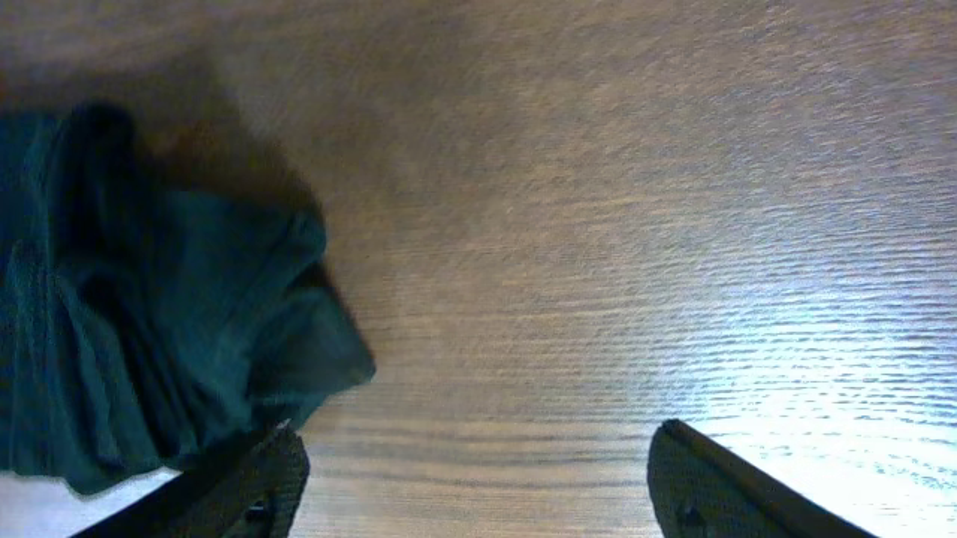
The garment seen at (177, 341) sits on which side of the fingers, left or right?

left

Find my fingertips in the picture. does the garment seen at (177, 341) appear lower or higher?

higher

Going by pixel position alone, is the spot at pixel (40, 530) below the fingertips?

yes

